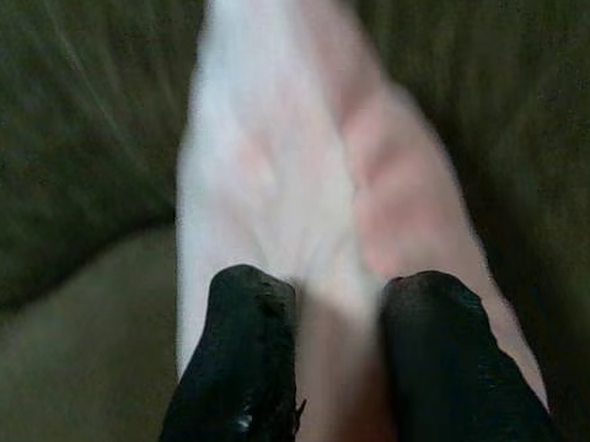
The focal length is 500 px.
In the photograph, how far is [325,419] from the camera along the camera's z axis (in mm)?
83

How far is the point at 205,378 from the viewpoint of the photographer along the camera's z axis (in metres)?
0.065

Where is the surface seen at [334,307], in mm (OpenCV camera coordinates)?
(8, 17, 94)

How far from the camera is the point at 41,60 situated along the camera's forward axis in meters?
0.426

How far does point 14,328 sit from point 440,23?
0.536 m

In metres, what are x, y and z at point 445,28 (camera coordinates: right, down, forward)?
(0.084, -0.107, 0.280)

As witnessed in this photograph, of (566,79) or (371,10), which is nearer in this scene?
(566,79)

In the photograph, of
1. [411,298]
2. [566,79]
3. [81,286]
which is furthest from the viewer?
[81,286]

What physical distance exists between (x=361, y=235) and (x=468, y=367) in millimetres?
47

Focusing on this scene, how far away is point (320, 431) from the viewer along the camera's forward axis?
8.2 centimetres

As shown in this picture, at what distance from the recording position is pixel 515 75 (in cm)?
26.1

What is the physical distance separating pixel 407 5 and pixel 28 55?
31.8 centimetres

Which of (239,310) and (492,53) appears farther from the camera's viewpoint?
(492,53)

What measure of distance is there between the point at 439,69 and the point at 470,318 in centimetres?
24.6

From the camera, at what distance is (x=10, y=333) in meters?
0.554

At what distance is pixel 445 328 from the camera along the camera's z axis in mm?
71

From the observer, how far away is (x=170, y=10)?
37.2 cm

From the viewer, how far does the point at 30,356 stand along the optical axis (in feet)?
1.719

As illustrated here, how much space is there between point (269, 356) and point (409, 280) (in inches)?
1.20

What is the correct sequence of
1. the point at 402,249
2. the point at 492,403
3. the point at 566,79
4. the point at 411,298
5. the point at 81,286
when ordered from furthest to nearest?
the point at 81,286 → the point at 566,79 → the point at 402,249 → the point at 411,298 → the point at 492,403

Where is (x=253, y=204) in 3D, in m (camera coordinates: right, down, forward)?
(-0.012, -0.005, 0.146)

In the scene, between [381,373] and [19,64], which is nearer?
[381,373]

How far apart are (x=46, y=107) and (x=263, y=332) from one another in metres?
0.453
